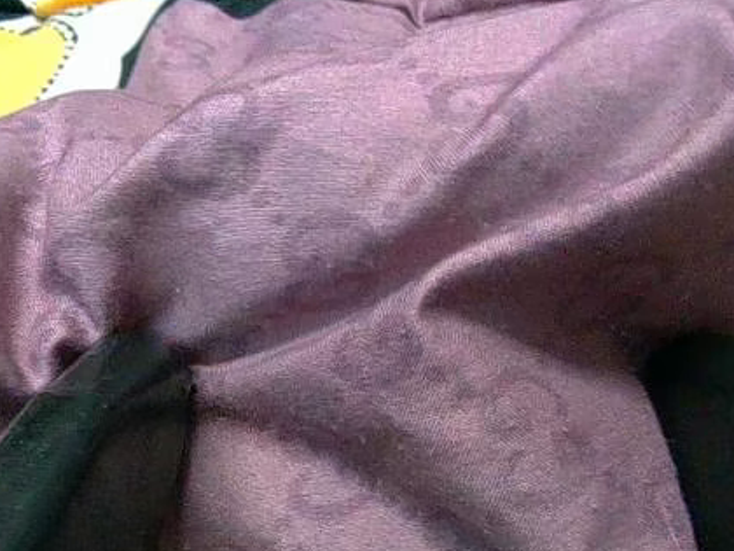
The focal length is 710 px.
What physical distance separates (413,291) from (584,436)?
0.092 ft

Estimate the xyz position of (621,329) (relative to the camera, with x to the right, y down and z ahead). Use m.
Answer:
(0.032, 0.007, 0.091)

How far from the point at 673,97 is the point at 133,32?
15.4 centimetres

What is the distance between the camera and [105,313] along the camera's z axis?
0.09 m

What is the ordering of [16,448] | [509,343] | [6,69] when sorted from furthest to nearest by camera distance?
[6,69] > [509,343] > [16,448]

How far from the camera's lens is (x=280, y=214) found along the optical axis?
0.285 ft

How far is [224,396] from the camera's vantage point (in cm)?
9.4

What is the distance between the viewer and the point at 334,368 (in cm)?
8.6

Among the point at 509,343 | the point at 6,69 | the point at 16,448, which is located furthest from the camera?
the point at 6,69

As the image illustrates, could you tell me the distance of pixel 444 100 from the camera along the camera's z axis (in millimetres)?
88

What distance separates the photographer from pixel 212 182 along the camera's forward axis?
0.287 feet

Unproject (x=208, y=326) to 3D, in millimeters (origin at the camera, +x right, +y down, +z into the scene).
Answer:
(-20, 7, 92)

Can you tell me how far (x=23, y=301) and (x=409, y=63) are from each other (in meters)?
0.06

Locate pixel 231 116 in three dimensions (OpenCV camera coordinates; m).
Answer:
(-0.016, -0.019, 0.086)

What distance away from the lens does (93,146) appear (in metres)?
0.10

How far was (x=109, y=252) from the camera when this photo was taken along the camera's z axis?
0.09m

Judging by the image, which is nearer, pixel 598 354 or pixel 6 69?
pixel 598 354

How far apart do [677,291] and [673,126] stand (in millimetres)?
21

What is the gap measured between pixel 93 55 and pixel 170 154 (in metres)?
0.12

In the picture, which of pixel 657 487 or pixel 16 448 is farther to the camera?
pixel 657 487

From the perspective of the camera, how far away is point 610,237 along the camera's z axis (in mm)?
79

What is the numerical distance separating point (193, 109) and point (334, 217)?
0.02 m
